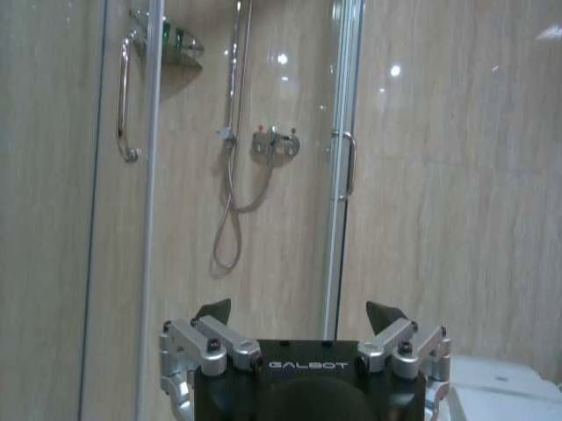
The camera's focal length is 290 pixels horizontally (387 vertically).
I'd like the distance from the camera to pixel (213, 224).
1.25 metres
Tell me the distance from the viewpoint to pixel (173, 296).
1.25 metres
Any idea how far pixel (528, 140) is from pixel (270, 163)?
1.10 metres
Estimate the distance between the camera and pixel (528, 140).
1.21 metres
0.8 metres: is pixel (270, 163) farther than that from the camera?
yes
